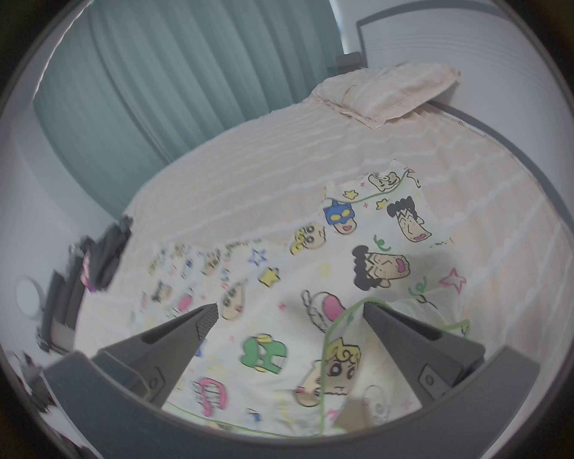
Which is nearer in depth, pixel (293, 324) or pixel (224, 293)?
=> pixel (293, 324)
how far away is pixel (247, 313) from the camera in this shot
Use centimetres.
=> 15.6 centimeters
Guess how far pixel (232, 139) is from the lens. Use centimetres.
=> 66.2 centimeters
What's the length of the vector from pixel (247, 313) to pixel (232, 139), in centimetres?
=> 76.6 centimeters
